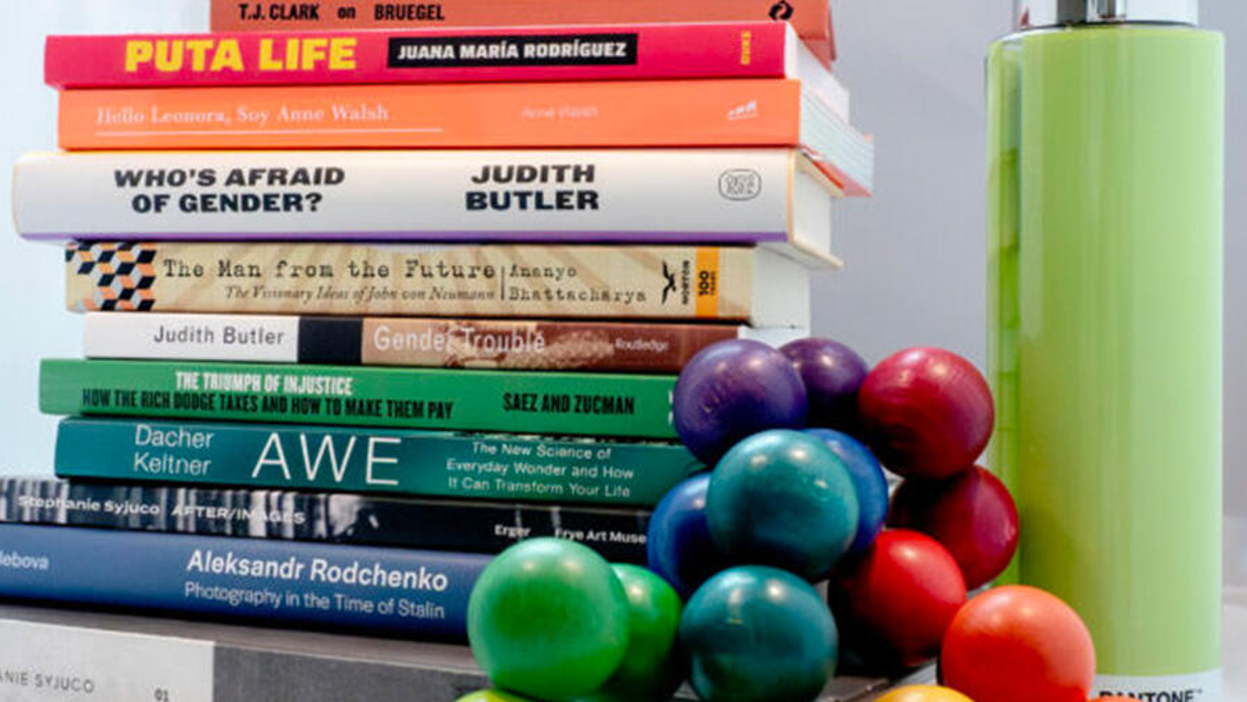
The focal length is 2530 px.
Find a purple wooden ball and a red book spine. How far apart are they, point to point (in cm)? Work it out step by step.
Purple wooden ball: at (735, 395), depth ≈ 69.3 cm
Red book spine: at (416, 54), depth ≈ 79.8 cm
Gap in the image plane ≈ 14.2 cm
Depth gap = 79.8 − 69.3 = 10.5 cm
Total distance = √(gap in the image plane² + depth gap²) = √(14.2² + 10.5²) = 17.7 cm
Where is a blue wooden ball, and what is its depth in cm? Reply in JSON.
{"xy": [783, 503], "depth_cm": 65.2}
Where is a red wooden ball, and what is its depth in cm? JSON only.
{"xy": [1019, 657], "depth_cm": 66.9}
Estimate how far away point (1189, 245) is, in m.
0.750
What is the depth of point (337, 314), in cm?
80.9
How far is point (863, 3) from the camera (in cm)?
96.1
